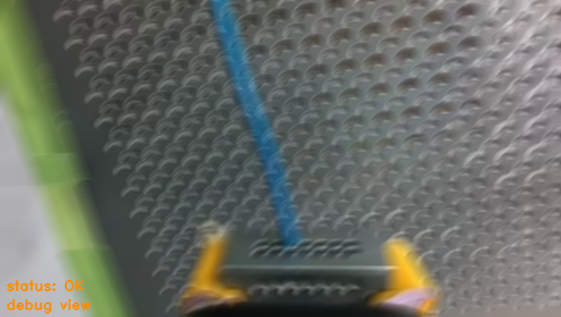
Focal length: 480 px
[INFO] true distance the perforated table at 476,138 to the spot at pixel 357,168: 86 millimeters.
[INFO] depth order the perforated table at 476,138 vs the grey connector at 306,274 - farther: The perforated table.
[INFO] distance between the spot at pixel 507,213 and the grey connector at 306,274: 287 millimeters.
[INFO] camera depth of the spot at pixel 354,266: 108 millimeters.
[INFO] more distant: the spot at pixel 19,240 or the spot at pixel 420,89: The spot at pixel 19,240.
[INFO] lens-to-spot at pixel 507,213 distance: 345 millimeters.
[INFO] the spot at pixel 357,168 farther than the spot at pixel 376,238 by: 236 millimeters.
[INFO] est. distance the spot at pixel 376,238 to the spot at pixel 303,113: 233 millimeters.
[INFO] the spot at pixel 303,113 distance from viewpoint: 346 millimeters.
